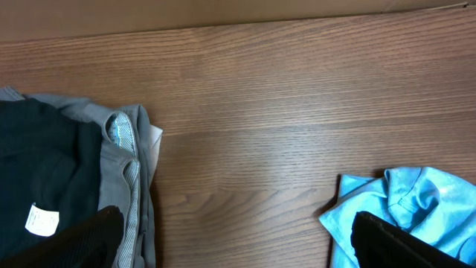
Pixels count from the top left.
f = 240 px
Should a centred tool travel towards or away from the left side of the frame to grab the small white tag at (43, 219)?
towards
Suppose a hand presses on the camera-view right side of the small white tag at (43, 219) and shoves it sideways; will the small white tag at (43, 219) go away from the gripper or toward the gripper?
away from the gripper
